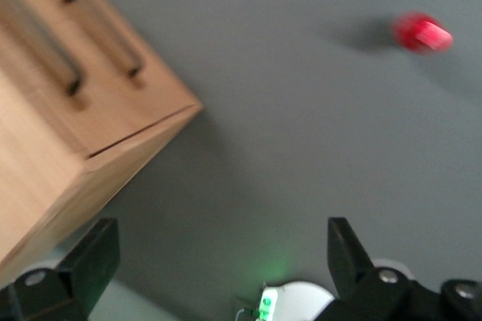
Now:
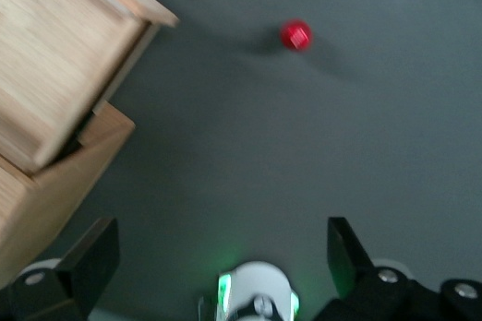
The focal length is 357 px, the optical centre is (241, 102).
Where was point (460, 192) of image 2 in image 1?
out of view
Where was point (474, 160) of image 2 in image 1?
out of view
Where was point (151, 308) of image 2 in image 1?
[187, 306]
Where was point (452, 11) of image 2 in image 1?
out of view
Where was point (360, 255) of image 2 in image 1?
on the gripper
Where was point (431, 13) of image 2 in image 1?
out of view
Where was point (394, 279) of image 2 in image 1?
on the gripper
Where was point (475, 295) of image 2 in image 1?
on the gripper
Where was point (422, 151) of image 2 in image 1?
out of view
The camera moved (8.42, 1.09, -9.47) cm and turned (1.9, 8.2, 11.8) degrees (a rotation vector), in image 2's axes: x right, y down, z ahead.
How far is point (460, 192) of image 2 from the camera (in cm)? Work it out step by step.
In image 1: out of view, so can't triangulate
Estimated depth ≈ 73.8 cm
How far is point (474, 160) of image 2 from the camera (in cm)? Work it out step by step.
In image 1: out of view, so can't triangulate
Estimated depth ≈ 72.2 cm
